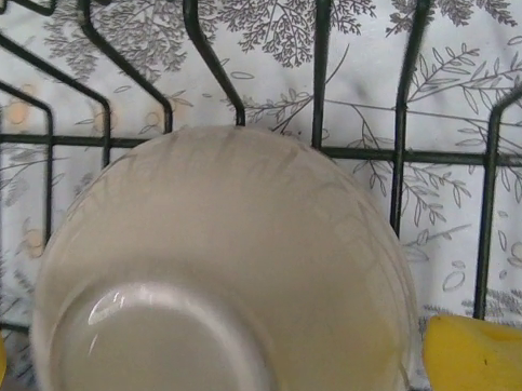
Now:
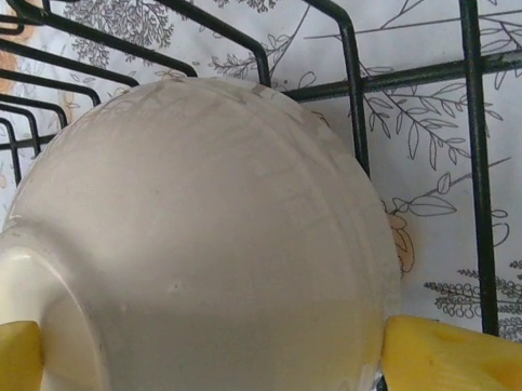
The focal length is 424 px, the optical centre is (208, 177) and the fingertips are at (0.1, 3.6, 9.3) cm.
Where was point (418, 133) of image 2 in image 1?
[409, 195]
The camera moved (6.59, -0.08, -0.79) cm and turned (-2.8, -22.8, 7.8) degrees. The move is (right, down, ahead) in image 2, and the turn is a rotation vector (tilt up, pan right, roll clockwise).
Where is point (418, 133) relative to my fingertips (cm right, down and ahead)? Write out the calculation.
In image 1: (409, 195)
Lens distortion: small
With the camera's turn undone = (409, 195) rotated by (2.8, 22.8, -7.8) degrees = (681, 125)
Shift in x = 681 - 418 = 263 px
Pixels from centre = 681 - 208 = 473 px
Depth = (focal length * move right - pixels from centre * move ahead) / shift = (424 * 6.59 - 473 * (-0.79)) / 263 = (2794.16 - (-373.67)) / 263 = 3167.83 / 263 = 12.0 cm
Right of the camera = (x - centre x) * depth / focal length = (418 - 208) * 12.0 / 424 = 5.9 cm
Down from the camera = (y - centre y) * depth / focal length = (133 - 177) * 12.0 / 424 = -1.2 cm
From the fingertips = (right, down, depth) - fingertips = (5.9, -1.2, 12.0) - (0.1, 3.6, 9.3) = (5.8, -4.8, 2.7) cm
Between the fingers? no
